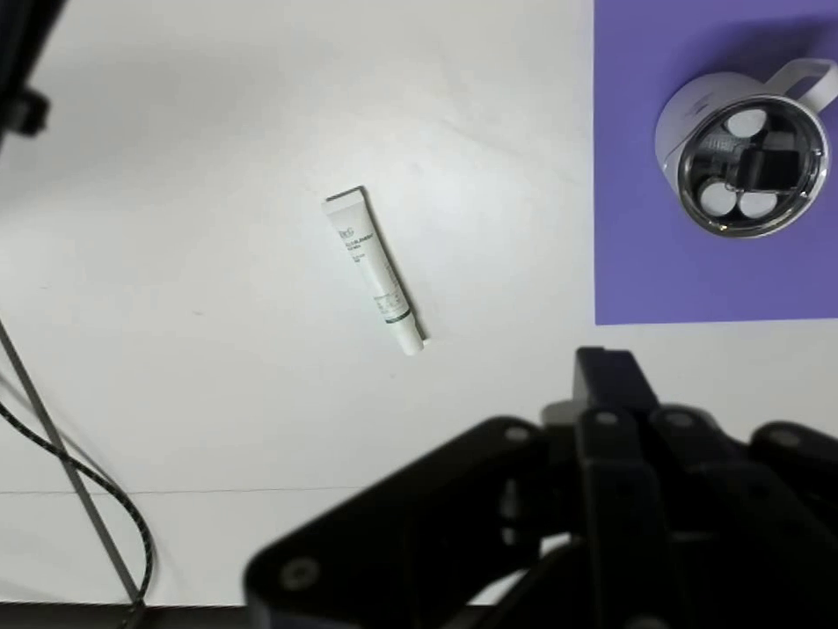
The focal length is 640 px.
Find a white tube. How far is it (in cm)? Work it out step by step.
Location: (345, 208)
Edge pixels: (340, 194), (407, 353)
Span in pixels = √((407 - 340)² + (353 - 194)²) = 173 px
Actual span ≈ 14.1 cm
Distance = focal length × actual span / span in pixels = 640 × 14.1 / 173 = 52.2 cm
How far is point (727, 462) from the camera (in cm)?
10.8
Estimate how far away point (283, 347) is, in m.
0.576
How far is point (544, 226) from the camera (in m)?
0.504
